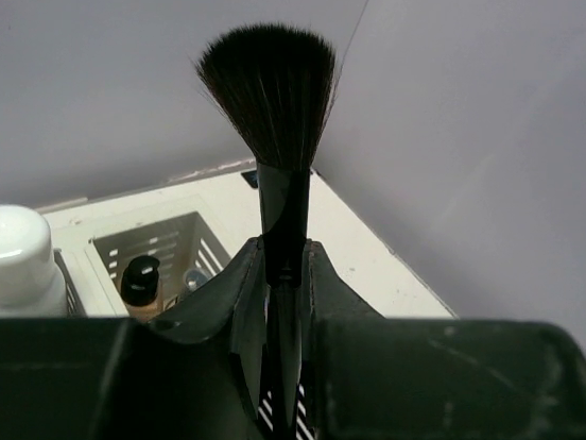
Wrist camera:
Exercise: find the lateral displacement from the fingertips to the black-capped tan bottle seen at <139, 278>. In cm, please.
9.6 cm to the left
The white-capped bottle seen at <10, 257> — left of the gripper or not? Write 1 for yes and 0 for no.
1
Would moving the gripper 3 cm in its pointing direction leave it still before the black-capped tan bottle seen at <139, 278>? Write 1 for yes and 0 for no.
1
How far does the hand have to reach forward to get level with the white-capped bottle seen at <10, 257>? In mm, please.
10 mm
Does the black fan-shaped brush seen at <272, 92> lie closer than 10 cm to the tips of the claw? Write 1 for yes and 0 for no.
1
